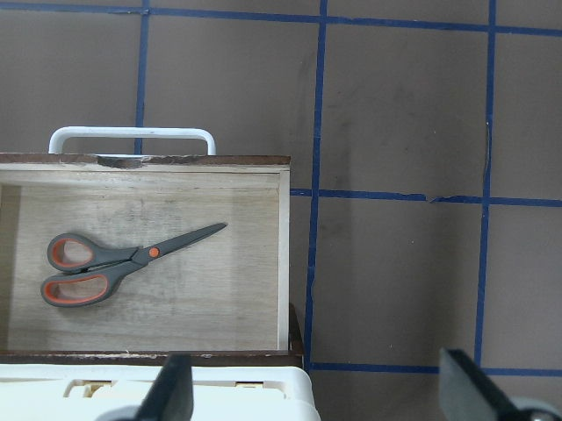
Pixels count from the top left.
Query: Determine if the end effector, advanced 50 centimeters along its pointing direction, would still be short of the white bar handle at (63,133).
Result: no
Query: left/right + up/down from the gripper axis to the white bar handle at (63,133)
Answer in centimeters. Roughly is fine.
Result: left by 24 and up by 11
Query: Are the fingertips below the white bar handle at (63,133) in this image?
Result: yes
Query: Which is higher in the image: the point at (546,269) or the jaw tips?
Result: the point at (546,269)
